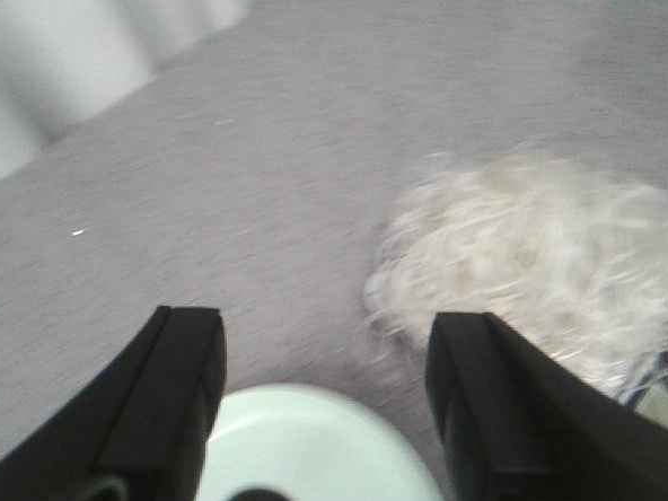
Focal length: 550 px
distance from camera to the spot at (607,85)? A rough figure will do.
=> 46 cm, roughly.
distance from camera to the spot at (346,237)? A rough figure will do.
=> 41 cm, roughly.
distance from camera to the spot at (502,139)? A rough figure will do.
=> 45 cm, roughly.
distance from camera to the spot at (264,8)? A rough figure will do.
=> 57 cm, roughly.
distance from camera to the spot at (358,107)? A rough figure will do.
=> 48 cm, roughly.
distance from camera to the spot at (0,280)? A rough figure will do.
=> 42 cm, roughly.
